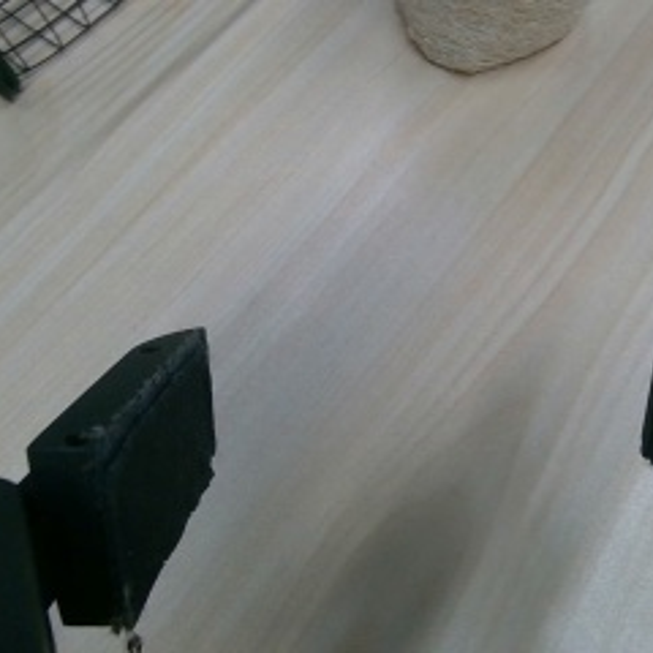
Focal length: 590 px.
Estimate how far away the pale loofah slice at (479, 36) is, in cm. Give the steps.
Physical span ≈ 4.9 cm
Edges: (409, 36), (561, 36)
Apparent span = 561 - 409 = 152 px
Distance = focal length · physical span / apparent span = 590 · 4.9 / 152 = 19.0 cm
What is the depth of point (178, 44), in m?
0.199
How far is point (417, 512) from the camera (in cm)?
14.6
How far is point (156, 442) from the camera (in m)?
0.077
